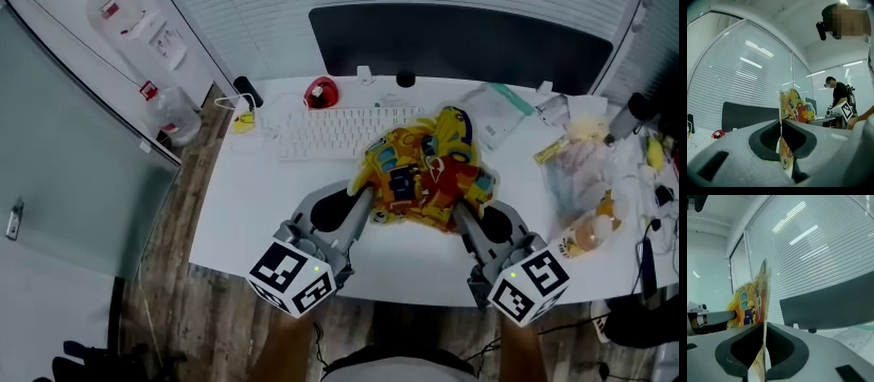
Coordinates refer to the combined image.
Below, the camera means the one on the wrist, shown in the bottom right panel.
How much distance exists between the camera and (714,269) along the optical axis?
1298 millimetres

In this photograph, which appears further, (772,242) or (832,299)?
(772,242)

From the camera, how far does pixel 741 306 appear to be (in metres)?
0.181

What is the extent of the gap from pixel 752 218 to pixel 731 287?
149.0 cm

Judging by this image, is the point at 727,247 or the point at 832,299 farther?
the point at 727,247

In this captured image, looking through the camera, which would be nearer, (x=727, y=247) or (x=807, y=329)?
(x=807, y=329)

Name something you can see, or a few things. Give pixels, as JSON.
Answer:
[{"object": "thin sheet", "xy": [761, 307]}]

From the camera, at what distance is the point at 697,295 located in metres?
0.959

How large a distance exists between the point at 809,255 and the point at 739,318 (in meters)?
0.546

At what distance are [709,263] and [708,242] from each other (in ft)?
2.476

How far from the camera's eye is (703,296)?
1.039m

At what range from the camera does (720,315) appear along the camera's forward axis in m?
0.145

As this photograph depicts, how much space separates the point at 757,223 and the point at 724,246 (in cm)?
154.3

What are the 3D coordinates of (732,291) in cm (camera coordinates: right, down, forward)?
(-109.4, 8.5, 151.6)

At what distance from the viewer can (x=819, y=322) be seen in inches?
17.45

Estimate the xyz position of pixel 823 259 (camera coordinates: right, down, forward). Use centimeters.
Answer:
(28.0, -17.6, 44.7)

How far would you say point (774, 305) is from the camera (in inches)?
27.98

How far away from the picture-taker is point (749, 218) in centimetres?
91.6
